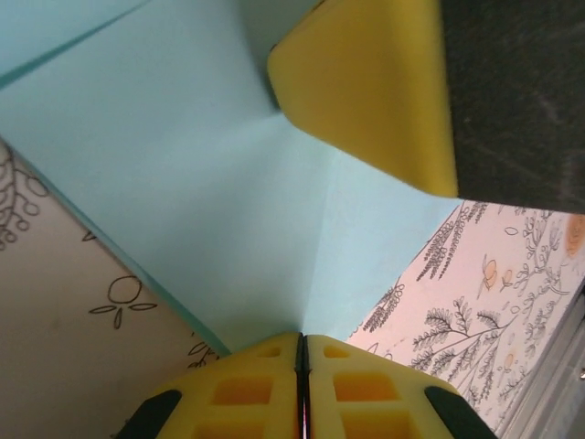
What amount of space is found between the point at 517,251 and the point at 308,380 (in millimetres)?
146

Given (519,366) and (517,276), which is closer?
(517,276)

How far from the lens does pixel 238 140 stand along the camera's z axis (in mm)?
74

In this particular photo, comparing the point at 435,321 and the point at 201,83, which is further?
the point at 435,321

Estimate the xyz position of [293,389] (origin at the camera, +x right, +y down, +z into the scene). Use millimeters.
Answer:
(0, 31, 64)

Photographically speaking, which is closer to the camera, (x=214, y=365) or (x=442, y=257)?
(x=214, y=365)

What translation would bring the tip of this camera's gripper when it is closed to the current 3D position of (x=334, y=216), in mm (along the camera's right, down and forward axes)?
(8, -35, 0)

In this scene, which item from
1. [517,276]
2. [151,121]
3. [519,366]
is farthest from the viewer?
[519,366]

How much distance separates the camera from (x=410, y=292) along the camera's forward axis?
122mm

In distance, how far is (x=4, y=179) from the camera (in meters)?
0.053

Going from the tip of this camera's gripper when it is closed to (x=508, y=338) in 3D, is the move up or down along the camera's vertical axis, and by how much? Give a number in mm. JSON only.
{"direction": "down", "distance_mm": 27}

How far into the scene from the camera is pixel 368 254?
0.345 feet

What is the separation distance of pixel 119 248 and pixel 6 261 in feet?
0.053

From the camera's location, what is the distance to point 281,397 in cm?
6.1

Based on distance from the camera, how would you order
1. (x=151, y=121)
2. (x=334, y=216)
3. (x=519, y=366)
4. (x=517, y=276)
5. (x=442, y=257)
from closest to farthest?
(x=151, y=121) < (x=334, y=216) < (x=442, y=257) < (x=517, y=276) < (x=519, y=366)

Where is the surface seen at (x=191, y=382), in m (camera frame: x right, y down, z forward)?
(-0.020, 0.031, 0.067)

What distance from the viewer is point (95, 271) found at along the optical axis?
63 mm

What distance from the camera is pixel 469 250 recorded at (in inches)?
5.54

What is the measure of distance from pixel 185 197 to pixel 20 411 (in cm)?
4.6

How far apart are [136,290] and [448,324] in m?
0.122

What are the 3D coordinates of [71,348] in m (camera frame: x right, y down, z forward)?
(-0.040, 0.023, 0.063)

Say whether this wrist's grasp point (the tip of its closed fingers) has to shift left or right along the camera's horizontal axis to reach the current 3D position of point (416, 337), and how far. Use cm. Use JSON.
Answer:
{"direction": "right", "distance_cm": 4.2}

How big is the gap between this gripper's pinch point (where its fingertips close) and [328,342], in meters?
0.013

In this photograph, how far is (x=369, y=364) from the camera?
2.85 inches

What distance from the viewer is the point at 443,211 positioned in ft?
0.409

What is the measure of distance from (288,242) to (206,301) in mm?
24

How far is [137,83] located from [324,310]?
7.1cm
